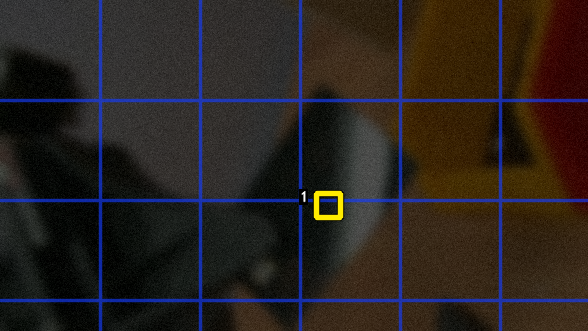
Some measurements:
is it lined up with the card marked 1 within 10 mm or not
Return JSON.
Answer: {"result": false}
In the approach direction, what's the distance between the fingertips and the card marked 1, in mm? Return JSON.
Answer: {"result_mm": 73}
